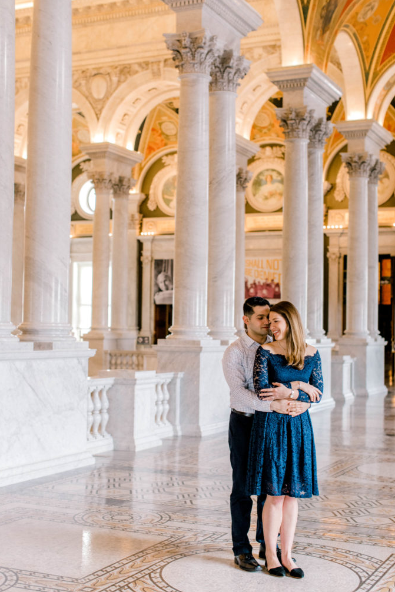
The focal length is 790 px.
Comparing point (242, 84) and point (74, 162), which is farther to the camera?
point (74, 162)

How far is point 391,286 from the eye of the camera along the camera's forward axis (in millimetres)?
23746

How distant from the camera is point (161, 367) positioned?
433 inches

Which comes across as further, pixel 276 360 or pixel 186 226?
pixel 186 226

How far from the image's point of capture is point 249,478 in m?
4.41

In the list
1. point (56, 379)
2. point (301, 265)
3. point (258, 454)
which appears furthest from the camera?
point (301, 265)

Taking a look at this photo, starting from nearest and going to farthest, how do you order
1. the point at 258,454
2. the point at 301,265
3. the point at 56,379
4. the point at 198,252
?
the point at 258,454 → the point at 56,379 → the point at 198,252 → the point at 301,265

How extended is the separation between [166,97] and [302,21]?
22.6 feet

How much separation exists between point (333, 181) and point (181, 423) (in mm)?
15739

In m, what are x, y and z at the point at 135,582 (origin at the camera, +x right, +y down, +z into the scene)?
(-0.33, 1.54, 4.24)

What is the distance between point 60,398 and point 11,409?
0.79m

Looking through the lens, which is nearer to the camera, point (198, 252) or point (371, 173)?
point (198, 252)

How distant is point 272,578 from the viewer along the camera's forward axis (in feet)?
14.4

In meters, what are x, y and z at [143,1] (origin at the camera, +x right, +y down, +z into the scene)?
(-1.28, -6.99, 18.66)

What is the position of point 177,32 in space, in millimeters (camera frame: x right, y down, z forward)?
(-290, -3818, 11399)

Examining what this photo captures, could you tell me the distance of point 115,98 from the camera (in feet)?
66.1

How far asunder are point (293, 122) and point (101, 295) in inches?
257

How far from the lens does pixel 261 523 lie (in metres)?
4.80

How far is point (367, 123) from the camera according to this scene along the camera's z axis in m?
18.5

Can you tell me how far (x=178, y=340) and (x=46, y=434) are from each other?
3.63 metres

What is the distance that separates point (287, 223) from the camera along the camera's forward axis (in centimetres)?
1476

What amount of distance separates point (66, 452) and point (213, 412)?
11.6 ft

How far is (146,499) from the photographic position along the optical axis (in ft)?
21.3
